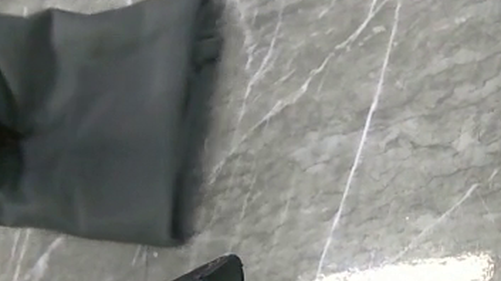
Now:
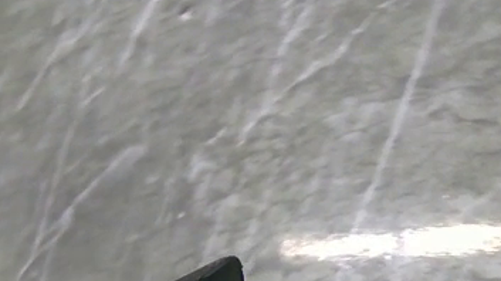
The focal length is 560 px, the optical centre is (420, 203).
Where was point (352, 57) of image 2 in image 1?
[313, 95]
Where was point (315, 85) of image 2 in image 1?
[280, 123]
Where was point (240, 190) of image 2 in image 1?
[212, 226]
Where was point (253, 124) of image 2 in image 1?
[222, 162]
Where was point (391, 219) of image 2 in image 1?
[357, 243]
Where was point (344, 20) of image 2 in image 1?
[304, 61]
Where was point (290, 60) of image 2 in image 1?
[255, 101]
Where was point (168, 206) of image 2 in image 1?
[142, 246]
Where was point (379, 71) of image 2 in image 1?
[339, 106]
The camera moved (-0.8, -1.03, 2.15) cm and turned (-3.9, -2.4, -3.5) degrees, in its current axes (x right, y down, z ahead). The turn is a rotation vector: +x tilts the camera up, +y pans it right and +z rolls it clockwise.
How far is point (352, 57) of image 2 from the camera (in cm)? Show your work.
In image 1: (313, 95)
Lens distortion: small
With the camera's turn undone = (313, 95) rotated by (3.9, 2.4, 3.5) degrees = (344, 50)
Parallax in x = 344 - 352 = -8 px, too small to triangulate
Depth by eye ≈ 36.5 cm
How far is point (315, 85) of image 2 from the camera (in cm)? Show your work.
In image 1: (280, 123)
Lens distortion: small
With the camera's turn undone = (280, 123) rotated by (3.9, 2.4, 3.5) degrees = (309, 77)
Parallax in y = 77 - 85 = -8 px, too small to triangulate
Depth by eye ≈ 37.3 cm
